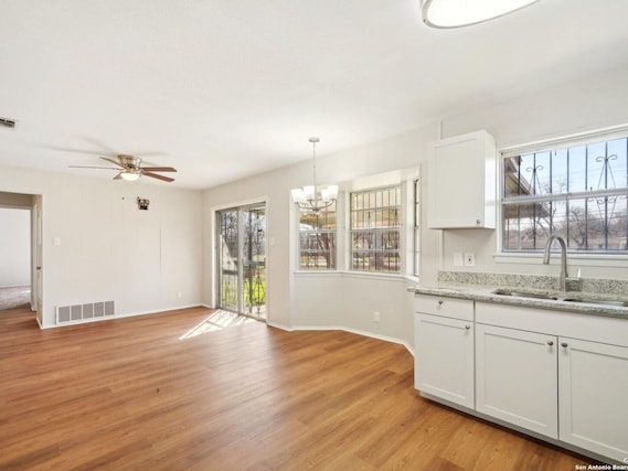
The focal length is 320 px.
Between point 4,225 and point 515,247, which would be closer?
point 515,247

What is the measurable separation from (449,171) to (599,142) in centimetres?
107

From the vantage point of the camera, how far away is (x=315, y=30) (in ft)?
6.07

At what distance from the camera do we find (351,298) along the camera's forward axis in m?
4.68

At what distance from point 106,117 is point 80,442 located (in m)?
2.71

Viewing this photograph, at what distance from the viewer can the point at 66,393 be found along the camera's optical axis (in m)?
2.91

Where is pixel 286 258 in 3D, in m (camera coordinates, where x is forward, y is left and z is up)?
(4.94, 0.43, -0.36)

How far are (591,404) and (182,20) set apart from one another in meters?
3.24

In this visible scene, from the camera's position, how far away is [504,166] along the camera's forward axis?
112 inches

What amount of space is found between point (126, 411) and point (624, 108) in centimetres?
438

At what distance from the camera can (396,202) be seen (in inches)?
169

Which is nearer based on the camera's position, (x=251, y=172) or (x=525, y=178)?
(x=525, y=178)

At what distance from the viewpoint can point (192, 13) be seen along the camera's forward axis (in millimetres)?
1706

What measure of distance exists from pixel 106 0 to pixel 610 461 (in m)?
3.78

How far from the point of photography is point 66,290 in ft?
17.5

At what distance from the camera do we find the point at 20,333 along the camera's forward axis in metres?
4.85

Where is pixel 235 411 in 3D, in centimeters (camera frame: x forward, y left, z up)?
(253, 62, -140)

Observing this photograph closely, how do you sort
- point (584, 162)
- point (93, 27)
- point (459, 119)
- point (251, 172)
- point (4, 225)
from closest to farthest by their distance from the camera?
point (93, 27), point (584, 162), point (459, 119), point (251, 172), point (4, 225)

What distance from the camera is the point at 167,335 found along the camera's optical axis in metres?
4.68

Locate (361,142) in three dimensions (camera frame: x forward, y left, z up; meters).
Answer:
(3.91, -0.59, 1.14)

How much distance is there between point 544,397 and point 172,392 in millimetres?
2927

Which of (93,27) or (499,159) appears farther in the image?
(499,159)

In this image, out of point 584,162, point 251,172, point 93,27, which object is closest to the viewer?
point 93,27
